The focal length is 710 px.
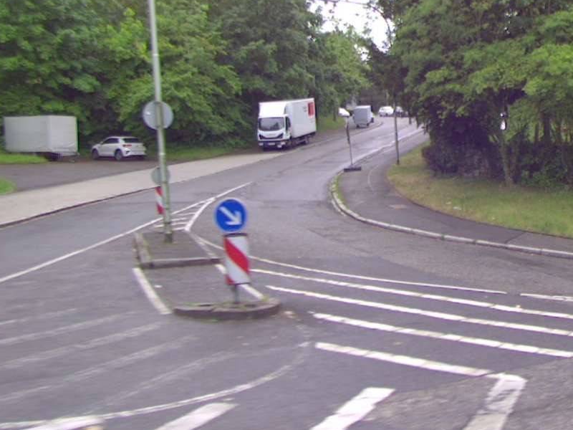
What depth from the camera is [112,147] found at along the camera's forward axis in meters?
48.6

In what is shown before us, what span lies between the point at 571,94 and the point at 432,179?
20.3ft

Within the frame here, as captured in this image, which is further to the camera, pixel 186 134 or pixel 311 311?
pixel 186 134

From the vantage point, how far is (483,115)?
23087 millimetres

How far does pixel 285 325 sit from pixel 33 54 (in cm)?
4479

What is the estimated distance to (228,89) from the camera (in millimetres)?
51971

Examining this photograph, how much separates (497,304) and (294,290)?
3.04m

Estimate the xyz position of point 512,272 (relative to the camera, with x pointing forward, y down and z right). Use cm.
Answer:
(1309, 106, 430)

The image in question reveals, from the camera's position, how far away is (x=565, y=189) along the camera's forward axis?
21909mm

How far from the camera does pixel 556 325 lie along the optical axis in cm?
838

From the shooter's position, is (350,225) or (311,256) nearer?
(311,256)

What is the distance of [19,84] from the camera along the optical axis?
5337 centimetres

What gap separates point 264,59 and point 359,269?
44079mm

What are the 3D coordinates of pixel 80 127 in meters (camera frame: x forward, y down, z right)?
(51.80, -5.81, -13.78)

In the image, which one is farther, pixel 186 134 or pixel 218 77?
pixel 218 77

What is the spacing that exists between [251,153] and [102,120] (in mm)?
10438

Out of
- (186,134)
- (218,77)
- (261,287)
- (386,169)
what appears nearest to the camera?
(261,287)

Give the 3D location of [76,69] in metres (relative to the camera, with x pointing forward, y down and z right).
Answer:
(50.04, -9.28, -13.57)

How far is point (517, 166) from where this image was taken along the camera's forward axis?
23159 millimetres

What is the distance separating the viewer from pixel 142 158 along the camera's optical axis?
162 ft

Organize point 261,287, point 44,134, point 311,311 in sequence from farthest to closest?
point 44,134 → point 261,287 → point 311,311

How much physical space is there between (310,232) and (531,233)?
5.79m

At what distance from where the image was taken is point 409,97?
80.5 ft
